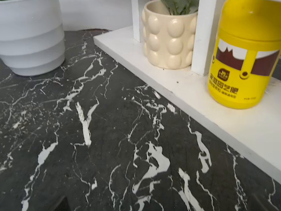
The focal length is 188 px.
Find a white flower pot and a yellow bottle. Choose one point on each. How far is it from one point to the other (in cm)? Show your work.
White flower pot: pixel (25, 37), depth ≈ 27.7 cm
Yellow bottle: pixel (245, 49), depth ≈ 19.0 cm
Difference across the image ≈ 28.7 cm
Depth difference = 27.7 − 19.0 = 8.7 cm
Distance = √(difference across the image² + depth difference²) = √(28.7² + 8.7²) = 30.0 cm
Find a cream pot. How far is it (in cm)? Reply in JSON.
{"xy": [167, 40], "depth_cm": 28.4}
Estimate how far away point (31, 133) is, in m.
0.235
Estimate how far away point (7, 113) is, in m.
0.260
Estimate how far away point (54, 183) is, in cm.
18.9
